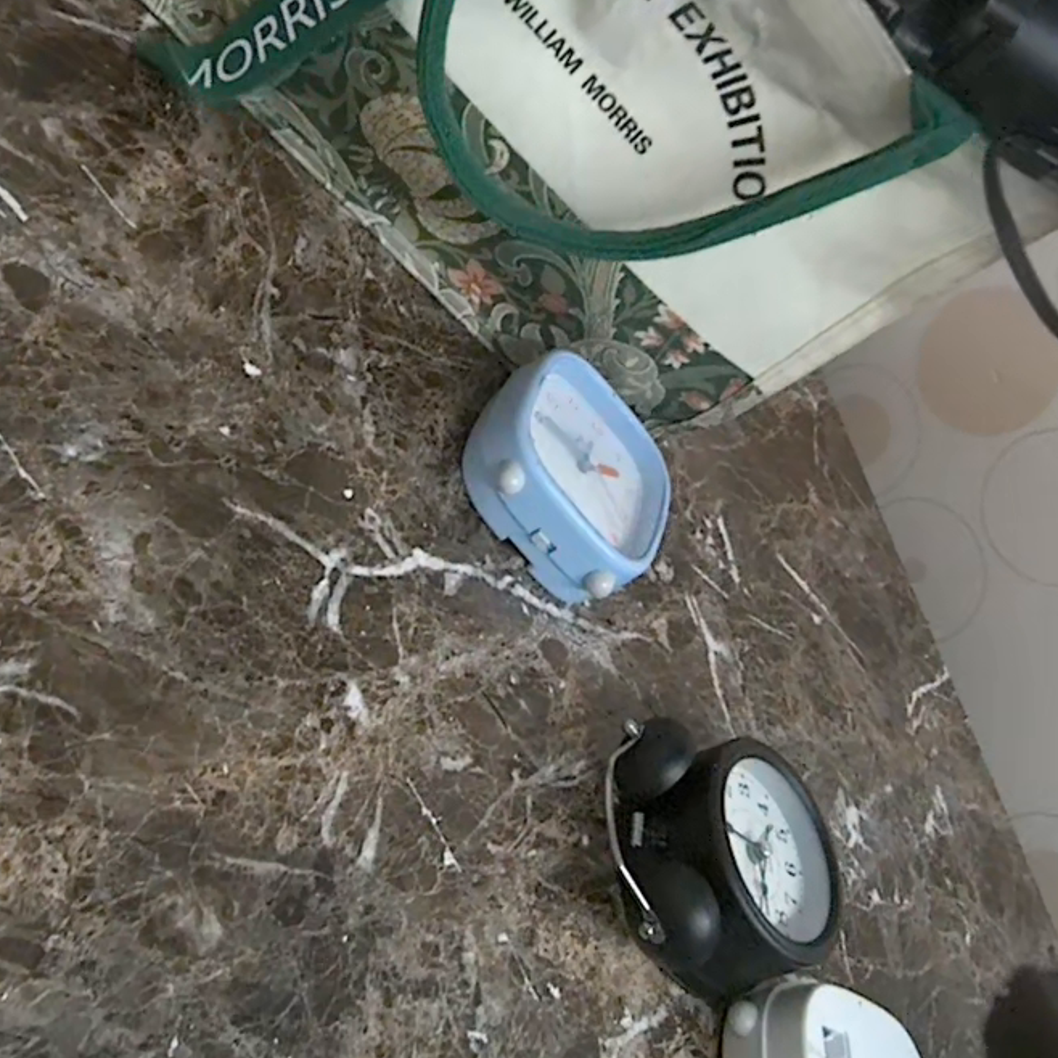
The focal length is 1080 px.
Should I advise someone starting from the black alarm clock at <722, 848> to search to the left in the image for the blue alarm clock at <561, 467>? Yes.
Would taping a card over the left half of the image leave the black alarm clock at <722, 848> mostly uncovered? Yes.
